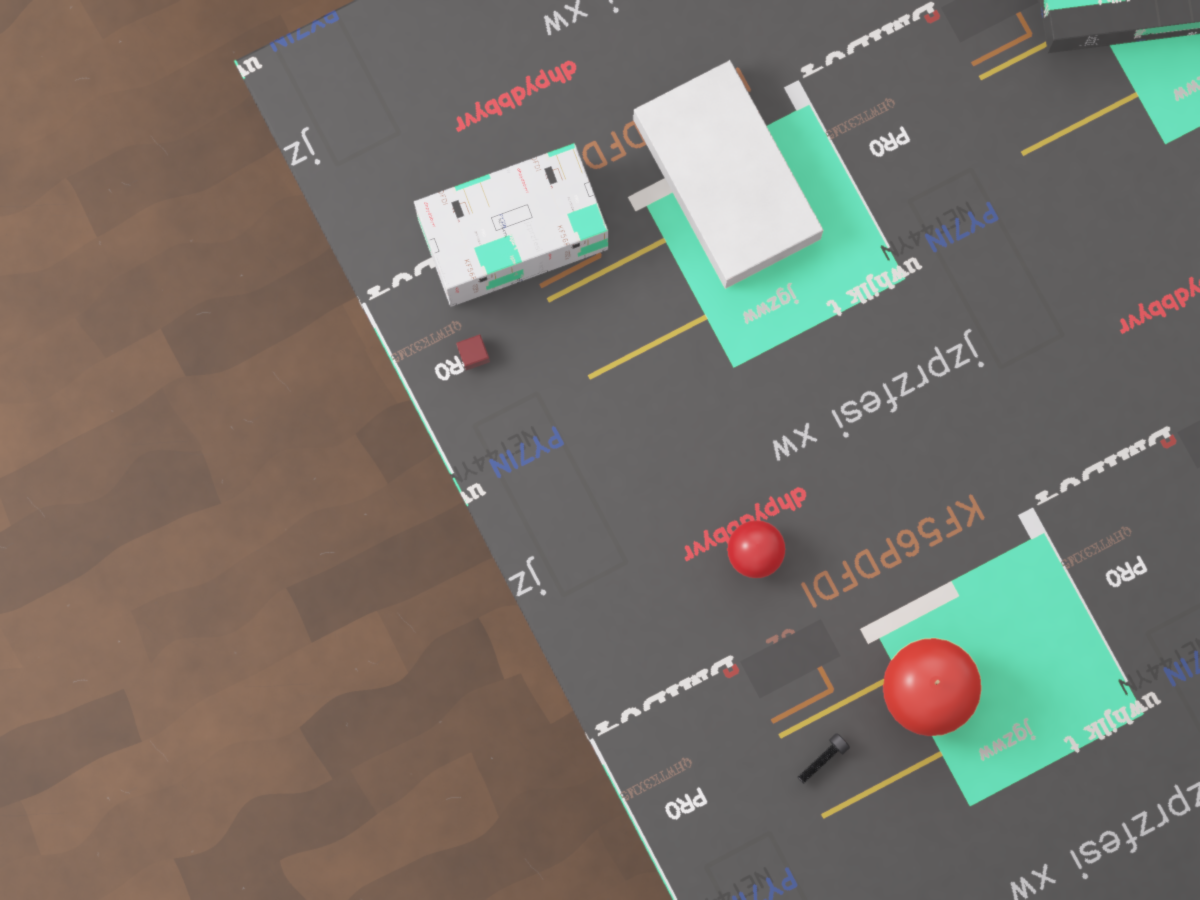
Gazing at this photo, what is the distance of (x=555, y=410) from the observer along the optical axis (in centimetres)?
266.1

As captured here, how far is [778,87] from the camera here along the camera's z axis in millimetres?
2699

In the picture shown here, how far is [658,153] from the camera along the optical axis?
2657 millimetres

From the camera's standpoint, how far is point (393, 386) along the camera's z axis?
3.301 m

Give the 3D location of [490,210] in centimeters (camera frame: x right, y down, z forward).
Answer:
(-8.1, -17.7, 261.5)

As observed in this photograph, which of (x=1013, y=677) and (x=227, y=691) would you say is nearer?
(x=1013, y=677)

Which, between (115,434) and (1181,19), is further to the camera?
(115,434)

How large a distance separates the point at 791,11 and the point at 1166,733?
61.8 centimetres

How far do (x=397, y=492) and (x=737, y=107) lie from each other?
2.462 feet

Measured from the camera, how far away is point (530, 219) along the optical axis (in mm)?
2614

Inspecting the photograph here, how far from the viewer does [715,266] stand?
8.738 feet

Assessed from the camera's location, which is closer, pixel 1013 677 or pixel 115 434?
pixel 1013 677

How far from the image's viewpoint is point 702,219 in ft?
8.691

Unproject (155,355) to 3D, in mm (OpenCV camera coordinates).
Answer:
(-416, -89, 3306)

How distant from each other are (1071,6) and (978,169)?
0.462 feet

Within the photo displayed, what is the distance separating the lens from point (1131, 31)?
2669 millimetres

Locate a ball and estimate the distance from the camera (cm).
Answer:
[756, 549], 260.1 cm

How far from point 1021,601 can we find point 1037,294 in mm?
234
